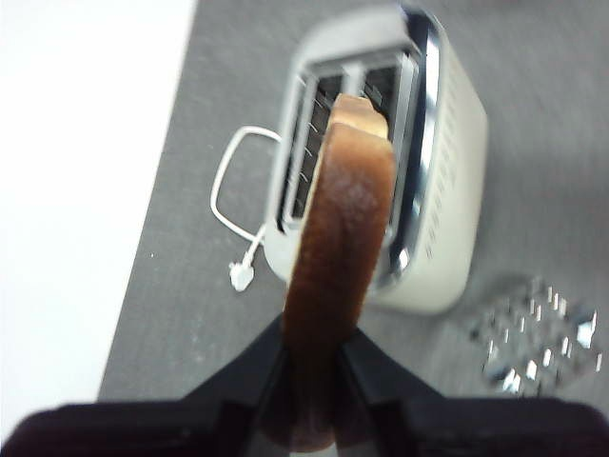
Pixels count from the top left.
Does pixel x=102, y=103 appear deeper in the image than pixel x=276, y=268? True or false?
Answer: true
Does pixel x=501, y=198 appear deeper in the image than the toaster at x=455, y=181? True or false?
Answer: true
Does pixel x=398, y=106 appear deeper in the image than pixel x=331, y=91? True or false?
Answer: false
please estimate depth for pixel x=538, y=34
No need to be exact. Don't use digits.
Answer: forty-nine centimetres
I want to know how far pixel x=422, y=340 is from the camera. No need to be exact. Don't use digits.
Answer: forty-nine centimetres
Length of the straight line joining the toaster at x=455, y=181 and pixel x=398, y=106? No need to be exact. Don't use digits.
Answer: nine centimetres
how far pixel x=422, y=340 from pixel x=501, y=198
No need to be exact. Don't use digits.
Answer: eighteen centimetres
